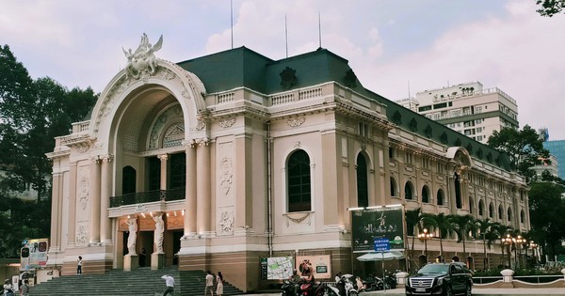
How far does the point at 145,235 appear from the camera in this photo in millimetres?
45875

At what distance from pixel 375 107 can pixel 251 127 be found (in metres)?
9.20

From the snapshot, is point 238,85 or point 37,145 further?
point 37,145

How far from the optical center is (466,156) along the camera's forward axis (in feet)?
197

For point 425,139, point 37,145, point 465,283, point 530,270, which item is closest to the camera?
point 465,283

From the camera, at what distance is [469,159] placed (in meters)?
60.6

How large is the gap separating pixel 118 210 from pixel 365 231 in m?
16.1

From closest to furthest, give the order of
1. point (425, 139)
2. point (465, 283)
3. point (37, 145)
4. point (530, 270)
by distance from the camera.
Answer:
point (465, 283) < point (530, 270) < point (425, 139) < point (37, 145)

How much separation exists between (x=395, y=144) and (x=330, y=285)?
19595mm

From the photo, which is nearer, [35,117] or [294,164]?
[294,164]

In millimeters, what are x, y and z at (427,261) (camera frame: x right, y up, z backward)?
(10187, -7979, -48656)

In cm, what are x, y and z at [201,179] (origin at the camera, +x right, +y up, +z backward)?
(-465, -185, -4009)

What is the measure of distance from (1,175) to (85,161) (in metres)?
32.4

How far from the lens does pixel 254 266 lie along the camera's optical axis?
1512 inches

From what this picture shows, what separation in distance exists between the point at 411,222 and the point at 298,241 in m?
8.60

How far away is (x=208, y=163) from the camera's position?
133 feet

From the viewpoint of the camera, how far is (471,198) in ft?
206

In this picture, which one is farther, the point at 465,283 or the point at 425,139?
the point at 425,139

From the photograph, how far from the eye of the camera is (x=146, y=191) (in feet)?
152

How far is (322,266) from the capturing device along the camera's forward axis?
121 feet

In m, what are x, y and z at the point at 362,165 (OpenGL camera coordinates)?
(4.85, -1.09, -42.34)

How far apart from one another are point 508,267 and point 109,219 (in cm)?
3160

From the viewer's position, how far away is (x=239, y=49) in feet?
141
